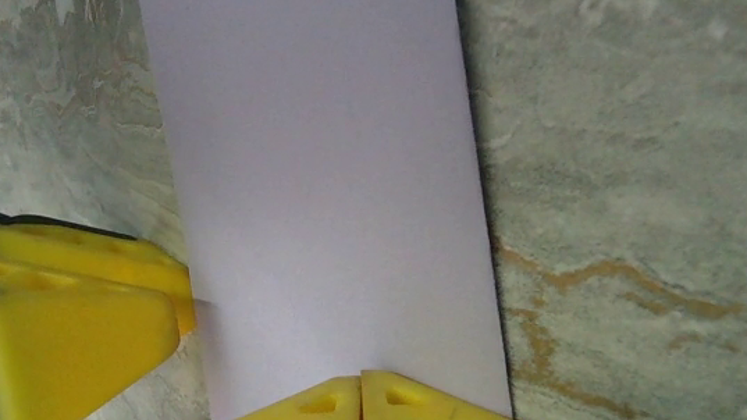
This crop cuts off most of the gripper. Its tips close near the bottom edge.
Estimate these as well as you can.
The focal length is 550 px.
<question>how about the sheet seen at (315, 111), up or down from the gripper axis in the gripper cam? Answer in a sentence.</question>
<answer>In this camera frame, the fingers aim at the sheet seen at (315, 111) once they move up.</answer>
<question>Measure the sideways offset of the sheet seen at (315, 111) from the jaws. No need to be exact. Answer in a sentence.</question>
<answer>The off-center distance of the sheet seen at (315, 111) from the gripper centerline is 8 mm left.</answer>
<question>What is the projected distance from the fingertips to the sheet seen at (315, 111) along the approach direction? No need to be exact. Answer in a sentence.</question>
<answer>Along the gripper's pointing direction, the sheet seen at (315, 111) lies ahead of the fingertips by 20 mm.</answer>
